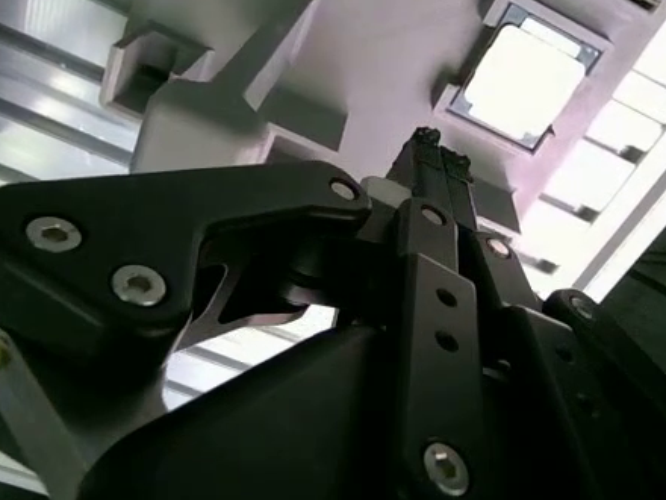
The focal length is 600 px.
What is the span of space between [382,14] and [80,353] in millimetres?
228

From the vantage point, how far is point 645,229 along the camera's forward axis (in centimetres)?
31.5

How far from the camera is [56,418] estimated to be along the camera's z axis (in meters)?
0.069

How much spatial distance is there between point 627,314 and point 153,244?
1477mm

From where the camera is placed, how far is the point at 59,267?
0.073 meters

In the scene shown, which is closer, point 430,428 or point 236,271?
point 430,428

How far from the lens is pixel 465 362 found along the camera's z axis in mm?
81

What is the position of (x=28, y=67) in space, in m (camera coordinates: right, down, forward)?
(-0.151, -0.091, 0.304)

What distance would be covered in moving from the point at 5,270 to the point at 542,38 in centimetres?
23.5

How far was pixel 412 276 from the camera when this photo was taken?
0.307ft

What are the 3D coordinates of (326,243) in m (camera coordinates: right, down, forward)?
(-0.001, -0.001, 0.109)

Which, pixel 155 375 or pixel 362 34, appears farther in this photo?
pixel 362 34

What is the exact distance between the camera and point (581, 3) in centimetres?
24.7

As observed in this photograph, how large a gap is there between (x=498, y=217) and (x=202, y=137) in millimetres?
168

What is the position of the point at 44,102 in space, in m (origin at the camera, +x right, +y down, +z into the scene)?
(-0.147, -0.076, 0.315)

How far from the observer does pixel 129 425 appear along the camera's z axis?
7.2cm

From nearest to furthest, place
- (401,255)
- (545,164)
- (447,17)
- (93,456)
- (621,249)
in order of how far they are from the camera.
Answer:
(93,456) → (401,255) → (447,17) → (545,164) → (621,249)

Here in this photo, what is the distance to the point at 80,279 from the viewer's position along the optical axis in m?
0.072

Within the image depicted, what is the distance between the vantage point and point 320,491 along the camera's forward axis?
0.208 feet

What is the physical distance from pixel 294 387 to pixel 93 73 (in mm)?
276

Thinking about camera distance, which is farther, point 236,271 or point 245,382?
point 236,271

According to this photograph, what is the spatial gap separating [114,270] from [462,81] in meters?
0.231

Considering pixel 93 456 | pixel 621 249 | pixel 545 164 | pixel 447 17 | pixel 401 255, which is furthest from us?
pixel 621 249
